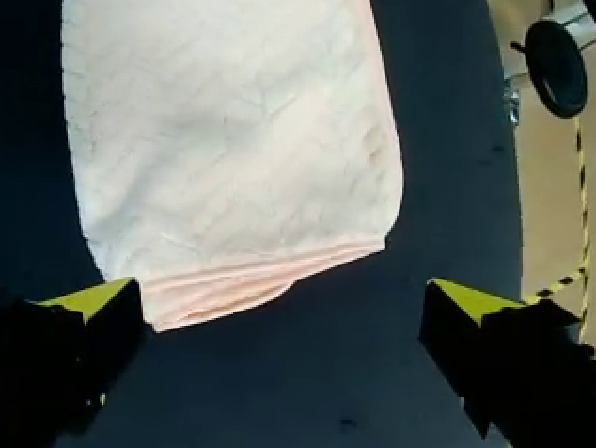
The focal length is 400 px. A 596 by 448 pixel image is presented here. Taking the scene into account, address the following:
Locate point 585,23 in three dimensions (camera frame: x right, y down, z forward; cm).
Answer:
(90.2, -56.0, 86.2)

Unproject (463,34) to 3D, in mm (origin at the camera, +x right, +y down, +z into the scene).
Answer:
(152, -164, 306)

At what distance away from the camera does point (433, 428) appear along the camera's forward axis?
0.32m

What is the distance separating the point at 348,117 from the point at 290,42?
6.8 centimetres

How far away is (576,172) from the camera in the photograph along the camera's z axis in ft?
4.69

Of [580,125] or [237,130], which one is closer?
[237,130]

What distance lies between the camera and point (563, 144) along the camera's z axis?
1390 mm

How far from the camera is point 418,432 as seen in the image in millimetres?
317

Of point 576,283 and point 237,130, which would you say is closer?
point 237,130

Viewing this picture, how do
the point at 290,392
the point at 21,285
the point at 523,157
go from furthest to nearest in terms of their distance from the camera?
the point at 523,157
the point at 290,392
the point at 21,285

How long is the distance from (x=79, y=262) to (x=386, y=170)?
8.76 inches

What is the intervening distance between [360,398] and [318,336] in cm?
7.1

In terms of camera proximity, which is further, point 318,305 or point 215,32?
point 318,305

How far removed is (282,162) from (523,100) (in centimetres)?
143.3

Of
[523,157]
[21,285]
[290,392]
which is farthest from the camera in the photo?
[523,157]

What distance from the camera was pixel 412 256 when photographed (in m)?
0.30

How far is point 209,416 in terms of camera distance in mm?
260

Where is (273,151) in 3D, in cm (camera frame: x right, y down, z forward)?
(-1.6, -4.6, 24.9)

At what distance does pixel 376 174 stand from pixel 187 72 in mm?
150

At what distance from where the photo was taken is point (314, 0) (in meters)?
0.26

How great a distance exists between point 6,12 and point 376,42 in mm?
285

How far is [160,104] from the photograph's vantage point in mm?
222

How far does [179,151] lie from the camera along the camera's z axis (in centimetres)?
22.5
